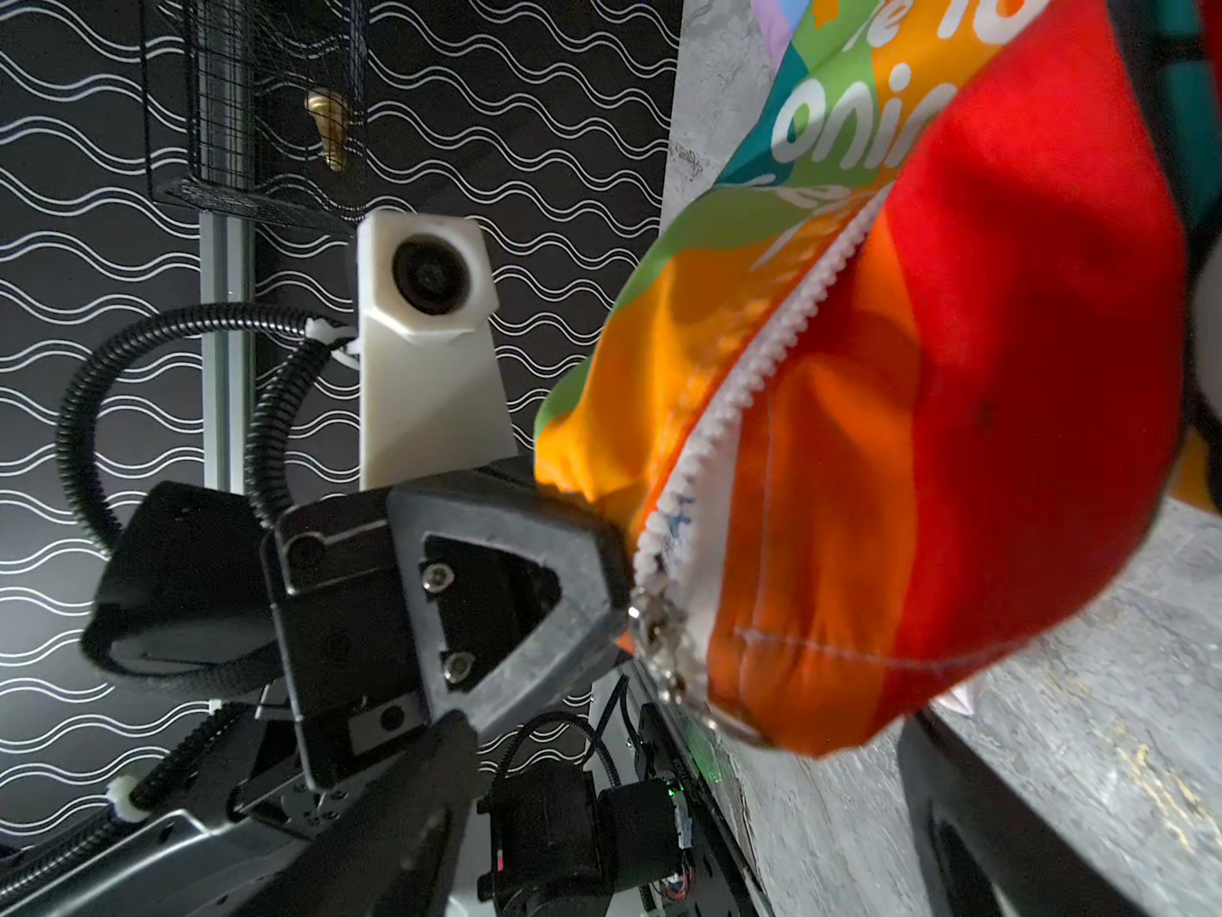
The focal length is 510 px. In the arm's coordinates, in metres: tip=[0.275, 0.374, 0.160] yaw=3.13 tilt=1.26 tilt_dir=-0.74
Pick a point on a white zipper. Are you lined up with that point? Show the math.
White zipper: pixel (773, 341)
Where the gripper would land if it went straight down: (1137, 671)
Offset right in the picture ~ 0.030 m (measured in the arm's xy plane; from this camera angle, the point appears left of the landing spot)
Offset up in the picture ~ 0.062 m
Picture right, in the arm's axes = (cos(yaw), sin(yaw)) = (cos(3.13), sin(3.13)) = (-1.000, 0.012)
Picture up, in the arm's axes = (-sin(yaw), cos(yaw)) = (-0.012, -1.000)
Move = offset right * picture right + offset up * picture up = 0.030 * (-1.000, 0.012) + 0.062 * (-0.012, -1.000) = (-0.031, -0.062) m
Target = tip + move = (0.275, 0.374) + (-0.031, -0.062) = (0.244, 0.312) m
Distance to move = sqrt((-0.031)**2 + (-0.062)**2) = 0.069 m
Lined up (within 0.02 m)? 0.069 >= 0.02, so no
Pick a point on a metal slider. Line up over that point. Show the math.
Metal slider: pixel (654, 627)
Where the gripper would land if it went straight down: (1137, 671)
Offset right in the picture ~ 0.008 m (measured in the arm's xy plane; from this camera angle, the point appears left of the landing spot)
Offset up in the picture ~ 0.020 m
Picture right, in the arm's axes = (cos(yaw), sin(yaw)) = (cos(3.13), sin(3.13)) = (-1.000, 0.012)
Picture up, in the arm's axes = (-sin(yaw), cos(yaw)) = (-0.012, -1.000)
Move = offset right * picture right + offset up * picture up = 0.008 * (-1.000, 0.012) + 0.020 * (-0.012, -1.000) = (-0.008, -0.020) m
Target = tip + move = (0.275, 0.374) + (-0.008, -0.020) = (0.267, 0.354) m
Distance to move = sqrt((-0.008)**2 + (-0.020)**2) = 0.022 m
Lined up to begin with (within 0.02 m)? 0.022 >= 0.02, so no
